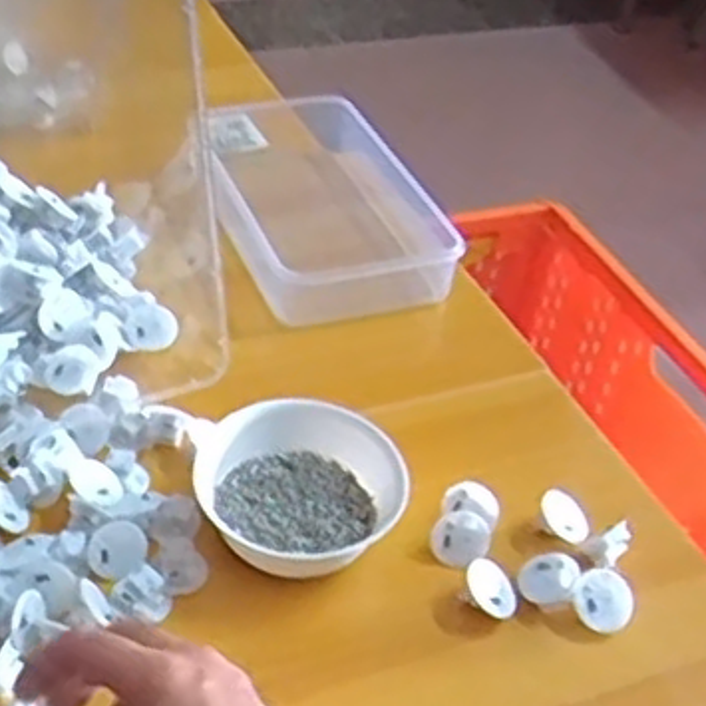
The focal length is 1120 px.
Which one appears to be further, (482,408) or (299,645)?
(482,408)

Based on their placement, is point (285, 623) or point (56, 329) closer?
point (285, 623)

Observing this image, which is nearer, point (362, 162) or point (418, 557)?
point (418, 557)

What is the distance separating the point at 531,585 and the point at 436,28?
1681 mm

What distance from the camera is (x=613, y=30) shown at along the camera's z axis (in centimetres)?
208.8

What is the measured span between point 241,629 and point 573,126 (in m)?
1.48

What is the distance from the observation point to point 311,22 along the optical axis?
2019 millimetres

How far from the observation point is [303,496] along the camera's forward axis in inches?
25.61

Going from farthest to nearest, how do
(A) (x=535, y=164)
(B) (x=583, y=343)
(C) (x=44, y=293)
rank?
(A) (x=535, y=164)
(B) (x=583, y=343)
(C) (x=44, y=293)

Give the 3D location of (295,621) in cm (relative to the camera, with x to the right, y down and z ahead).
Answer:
(-3.2, 14.4, 60.4)

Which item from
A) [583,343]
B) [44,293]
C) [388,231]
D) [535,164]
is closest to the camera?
[44,293]

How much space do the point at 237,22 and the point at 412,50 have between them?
0.34 metres

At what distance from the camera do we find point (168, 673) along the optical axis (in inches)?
18.06

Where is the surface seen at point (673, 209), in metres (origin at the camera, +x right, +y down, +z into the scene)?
(0.505, -0.229, 1.850)

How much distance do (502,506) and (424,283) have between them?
20.8cm

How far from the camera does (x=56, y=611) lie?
1.871 feet

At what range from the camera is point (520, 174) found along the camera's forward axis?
77.24 inches

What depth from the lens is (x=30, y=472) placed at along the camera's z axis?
0.62 meters

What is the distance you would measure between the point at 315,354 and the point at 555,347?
22.06 inches

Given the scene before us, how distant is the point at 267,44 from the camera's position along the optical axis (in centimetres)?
203.7

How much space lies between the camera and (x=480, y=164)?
6.485 feet

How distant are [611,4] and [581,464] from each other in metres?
1.65

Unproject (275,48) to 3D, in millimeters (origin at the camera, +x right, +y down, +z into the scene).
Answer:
(-143, -559, 2040)
